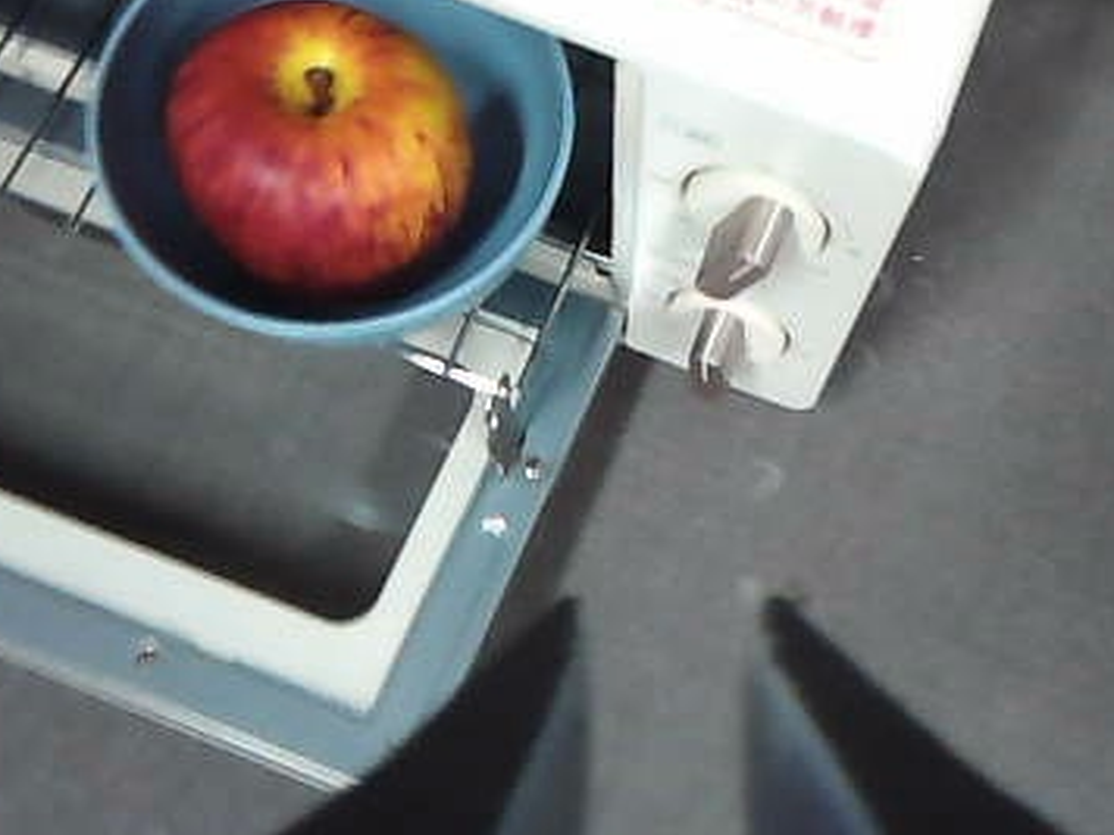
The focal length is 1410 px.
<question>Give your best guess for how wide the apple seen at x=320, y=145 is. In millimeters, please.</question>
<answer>Probably around 70 millimeters.</answer>
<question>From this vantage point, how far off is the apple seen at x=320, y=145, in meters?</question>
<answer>0.332 meters or so.</answer>
